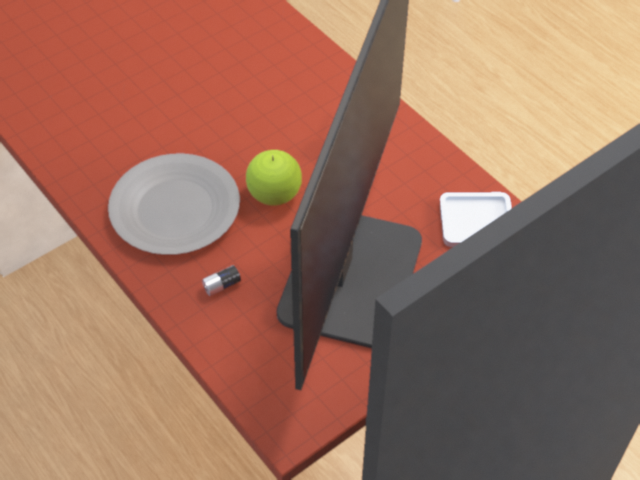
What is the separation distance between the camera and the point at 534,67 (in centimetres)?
289.5

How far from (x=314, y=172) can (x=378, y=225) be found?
497mm

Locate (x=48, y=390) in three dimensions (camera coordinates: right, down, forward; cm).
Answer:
(-58.4, 32.4, 227.7)

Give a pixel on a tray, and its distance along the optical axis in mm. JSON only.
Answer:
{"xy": [469, 213], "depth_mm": 1599}

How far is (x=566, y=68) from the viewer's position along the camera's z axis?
2892 millimetres

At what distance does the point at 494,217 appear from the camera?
5.232 feet

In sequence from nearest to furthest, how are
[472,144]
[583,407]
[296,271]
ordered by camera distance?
[296,271]
[583,407]
[472,144]

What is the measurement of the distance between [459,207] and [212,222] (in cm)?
37.4

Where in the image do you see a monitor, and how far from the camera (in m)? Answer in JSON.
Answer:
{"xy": [343, 205], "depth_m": 1.284}

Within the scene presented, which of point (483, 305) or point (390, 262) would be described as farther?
point (390, 262)

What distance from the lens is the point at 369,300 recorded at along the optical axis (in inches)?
58.80

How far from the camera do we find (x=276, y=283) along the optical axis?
152.3 centimetres

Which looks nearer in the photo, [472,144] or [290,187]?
[290,187]

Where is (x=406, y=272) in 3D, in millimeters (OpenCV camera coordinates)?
(124, 47, 1523)

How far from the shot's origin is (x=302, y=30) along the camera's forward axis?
6.085 ft

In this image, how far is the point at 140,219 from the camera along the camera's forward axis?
62.58 inches

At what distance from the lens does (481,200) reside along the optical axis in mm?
1615

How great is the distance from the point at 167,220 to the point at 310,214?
0.547m

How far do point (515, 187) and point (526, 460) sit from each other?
1.359m
